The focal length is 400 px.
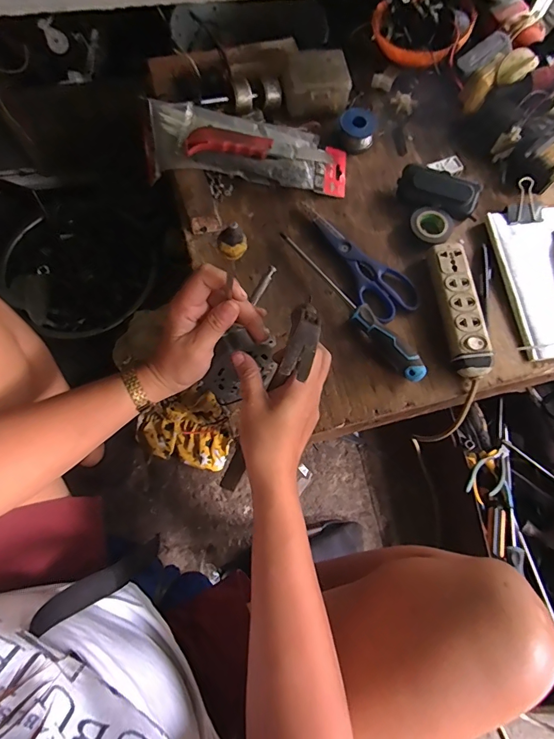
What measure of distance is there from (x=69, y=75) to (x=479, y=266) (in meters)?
0.77

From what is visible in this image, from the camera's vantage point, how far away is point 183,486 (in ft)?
2.51

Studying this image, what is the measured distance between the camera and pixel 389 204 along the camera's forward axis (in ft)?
1.89

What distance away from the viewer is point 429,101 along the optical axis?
24.75 inches

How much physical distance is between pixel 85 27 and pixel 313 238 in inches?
24.93

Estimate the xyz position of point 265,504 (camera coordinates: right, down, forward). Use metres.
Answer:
(-0.009, 0.112, 0.332)

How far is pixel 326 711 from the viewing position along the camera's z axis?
0.929 ft

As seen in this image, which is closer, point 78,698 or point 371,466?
point 78,698

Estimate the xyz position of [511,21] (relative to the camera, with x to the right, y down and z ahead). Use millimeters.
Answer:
(349, -517, 600)

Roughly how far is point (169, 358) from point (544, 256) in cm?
50.7

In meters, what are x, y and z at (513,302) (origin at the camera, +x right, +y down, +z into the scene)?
(0.307, -0.087, 0.524)

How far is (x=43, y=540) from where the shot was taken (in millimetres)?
414

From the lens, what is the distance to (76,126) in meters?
0.78

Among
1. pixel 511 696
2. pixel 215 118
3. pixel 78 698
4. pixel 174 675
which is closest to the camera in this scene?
pixel 78 698

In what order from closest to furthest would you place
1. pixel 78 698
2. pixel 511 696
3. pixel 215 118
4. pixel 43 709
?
pixel 43 709
pixel 78 698
pixel 511 696
pixel 215 118

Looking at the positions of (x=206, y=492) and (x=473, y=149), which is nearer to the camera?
(x=473, y=149)

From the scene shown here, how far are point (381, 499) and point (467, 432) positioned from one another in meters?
0.20

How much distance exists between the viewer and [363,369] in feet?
1.64

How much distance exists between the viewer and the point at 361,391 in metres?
0.49

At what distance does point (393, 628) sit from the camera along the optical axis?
0.34 meters

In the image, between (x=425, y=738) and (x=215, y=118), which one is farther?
(x=215, y=118)

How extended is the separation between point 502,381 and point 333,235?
285 mm

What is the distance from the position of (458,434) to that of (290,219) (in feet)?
1.50
